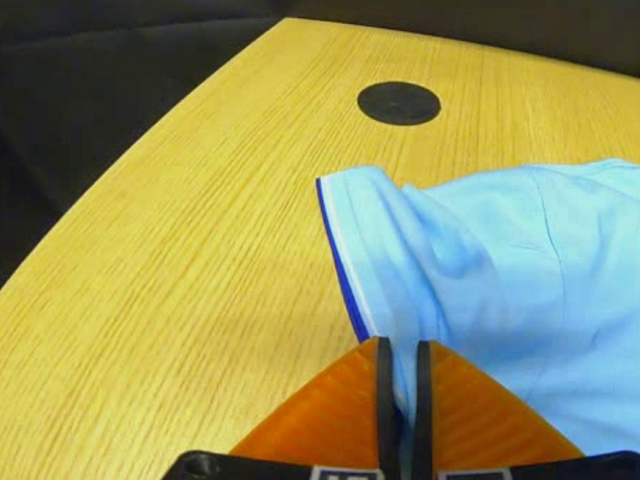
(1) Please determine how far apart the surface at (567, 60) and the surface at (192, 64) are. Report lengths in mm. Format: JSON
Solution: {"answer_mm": 348}
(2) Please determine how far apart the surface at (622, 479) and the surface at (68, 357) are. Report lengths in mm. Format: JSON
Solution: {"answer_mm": 179}
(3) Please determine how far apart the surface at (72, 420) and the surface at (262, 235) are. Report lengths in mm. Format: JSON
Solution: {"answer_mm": 123}
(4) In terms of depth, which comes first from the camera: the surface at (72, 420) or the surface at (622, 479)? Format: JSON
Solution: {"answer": "surface at (622, 479)"}
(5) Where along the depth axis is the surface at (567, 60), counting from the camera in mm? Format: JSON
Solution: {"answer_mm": 319}
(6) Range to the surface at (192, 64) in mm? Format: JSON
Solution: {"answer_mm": 391}
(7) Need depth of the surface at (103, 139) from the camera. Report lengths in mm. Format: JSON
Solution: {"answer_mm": 462}
